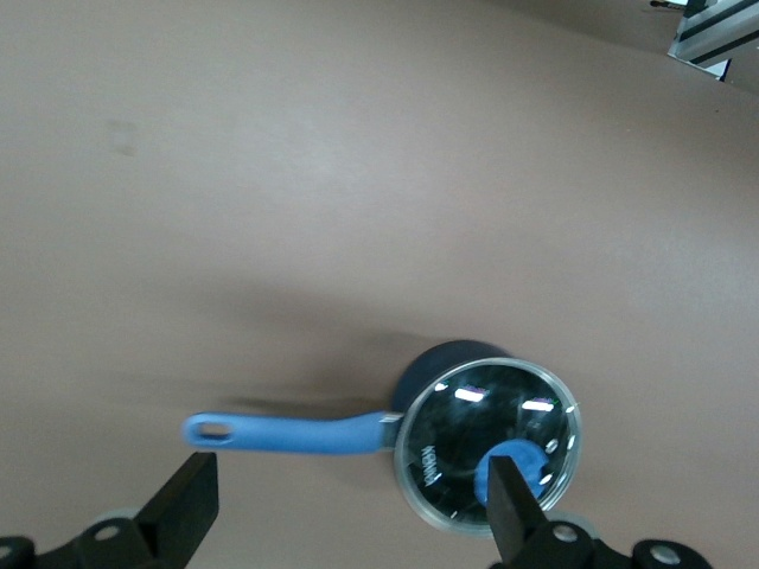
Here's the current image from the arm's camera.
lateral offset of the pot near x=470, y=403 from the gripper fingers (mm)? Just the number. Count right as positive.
89
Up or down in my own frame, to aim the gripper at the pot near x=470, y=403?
down
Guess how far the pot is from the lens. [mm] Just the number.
420
